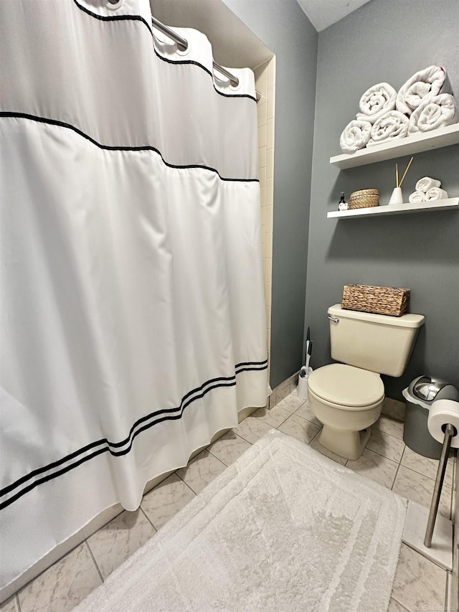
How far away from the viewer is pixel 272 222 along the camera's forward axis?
145cm

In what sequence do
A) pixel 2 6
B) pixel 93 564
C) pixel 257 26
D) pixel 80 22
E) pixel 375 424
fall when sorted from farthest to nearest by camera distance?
pixel 375 424 > pixel 257 26 > pixel 93 564 > pixel 80 22 > pixel 2 6

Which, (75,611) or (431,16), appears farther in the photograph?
(431,16)

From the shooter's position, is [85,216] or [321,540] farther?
[321,540]

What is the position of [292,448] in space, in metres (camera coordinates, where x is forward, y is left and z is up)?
(1.35, -0.35, -0.78)

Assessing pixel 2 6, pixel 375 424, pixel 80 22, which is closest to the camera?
pixel 2 6

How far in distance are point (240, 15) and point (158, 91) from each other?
2.01ft

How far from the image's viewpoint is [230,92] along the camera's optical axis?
1.15m

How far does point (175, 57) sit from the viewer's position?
0.95 metres

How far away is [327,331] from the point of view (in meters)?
1.79

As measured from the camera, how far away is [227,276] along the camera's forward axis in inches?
49.0

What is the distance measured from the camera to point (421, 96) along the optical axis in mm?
1156

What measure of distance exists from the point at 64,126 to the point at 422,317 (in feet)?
5.71

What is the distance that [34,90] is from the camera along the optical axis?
64 cm

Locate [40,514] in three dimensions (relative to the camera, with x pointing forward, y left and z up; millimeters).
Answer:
(782, 602, -663)

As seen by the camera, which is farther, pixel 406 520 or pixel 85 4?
pixel 406 520

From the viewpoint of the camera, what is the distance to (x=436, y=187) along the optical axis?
48.1 inches

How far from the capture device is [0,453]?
27.4 inches

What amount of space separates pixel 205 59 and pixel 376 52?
1052 millimetres

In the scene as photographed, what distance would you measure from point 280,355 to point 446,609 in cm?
118

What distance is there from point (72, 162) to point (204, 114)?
61cm

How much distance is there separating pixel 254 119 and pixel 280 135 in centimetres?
25

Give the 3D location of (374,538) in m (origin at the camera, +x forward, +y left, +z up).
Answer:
(0.92, -0.54, -0.87)
